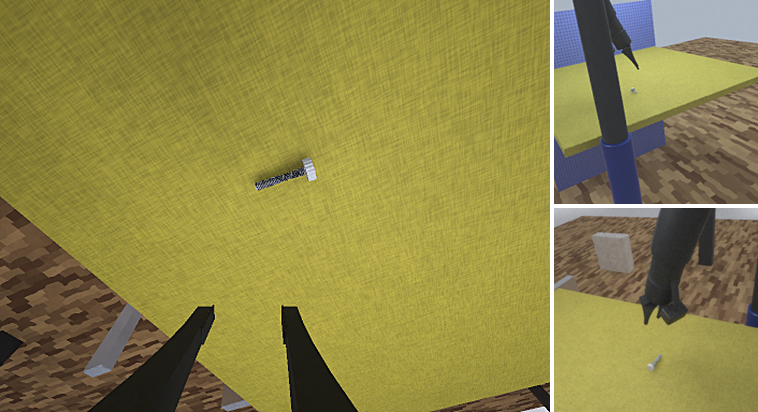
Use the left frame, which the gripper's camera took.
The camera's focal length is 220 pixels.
Of the two, pixel (502,259) and the bolt at (304,170), the one nearest the camera is the bolt at (304,170).
As the crow flies, pixel (123,170) to the bolt at (304,170) is 0.154 meters.
In this image, the depth of pixel (542,357) is roughly 0.363 meters.
Pixel (28,73) has a depth from the camera of 0.151 meters.
Comparing pixel (73,247) and pixel (123,170), the more distant object is pixel (73,247).
Pixel (513,193) sits 0.214 meters from the camera.
The estimated distance from pixel (502,259) to pixel (73,247) is 0.471 meters.
